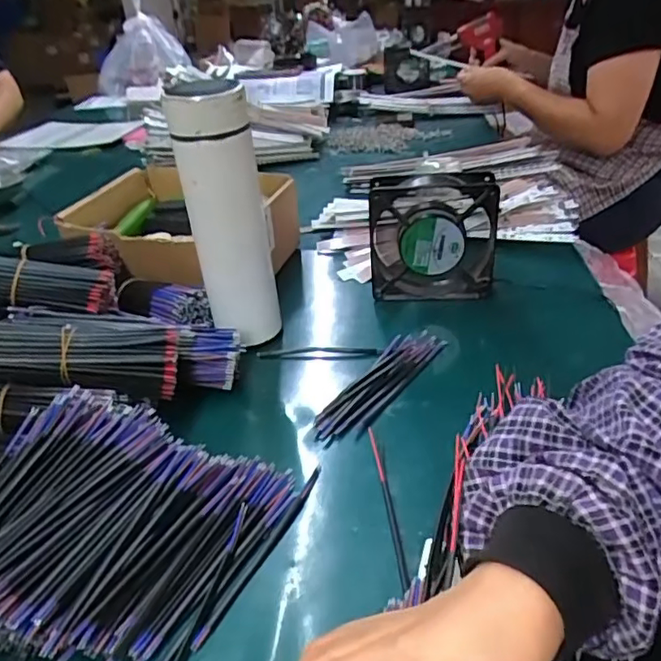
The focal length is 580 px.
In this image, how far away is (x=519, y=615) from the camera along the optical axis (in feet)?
0.71

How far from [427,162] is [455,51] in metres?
0.57

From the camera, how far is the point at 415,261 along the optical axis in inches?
22.38

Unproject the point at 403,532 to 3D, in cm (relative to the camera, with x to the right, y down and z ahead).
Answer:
(4.5, 12.4, 35.8)

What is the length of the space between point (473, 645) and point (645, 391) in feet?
0.53

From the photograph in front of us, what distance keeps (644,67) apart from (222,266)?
848 millimetres

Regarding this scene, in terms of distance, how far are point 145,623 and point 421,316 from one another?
38.1cm

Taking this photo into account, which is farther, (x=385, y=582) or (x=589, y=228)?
(x=589, y=228)

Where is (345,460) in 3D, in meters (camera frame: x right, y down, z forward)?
(0.011, 0.093, 0.416)

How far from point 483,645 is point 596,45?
3.635 feet

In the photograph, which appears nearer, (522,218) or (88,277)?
(88,277)

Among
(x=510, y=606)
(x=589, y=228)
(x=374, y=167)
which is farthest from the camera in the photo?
(x=589, y=228)

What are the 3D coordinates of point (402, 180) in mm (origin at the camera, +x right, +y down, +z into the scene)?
(68, -142, 551)

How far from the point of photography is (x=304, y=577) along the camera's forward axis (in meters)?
0.34

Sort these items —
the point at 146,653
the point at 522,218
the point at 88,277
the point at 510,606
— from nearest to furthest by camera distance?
1. the point at 510,606
2. the point at 146,653
3. the point at 88,277
4. the point at 522,218

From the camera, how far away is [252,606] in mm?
323

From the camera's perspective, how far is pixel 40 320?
0.47 metres

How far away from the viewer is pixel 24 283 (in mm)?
475

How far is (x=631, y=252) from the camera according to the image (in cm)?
117.6

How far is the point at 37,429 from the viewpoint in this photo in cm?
38.3

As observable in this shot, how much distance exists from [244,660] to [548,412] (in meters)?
0.20

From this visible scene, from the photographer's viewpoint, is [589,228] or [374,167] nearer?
[374,167]

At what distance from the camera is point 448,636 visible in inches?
8.52
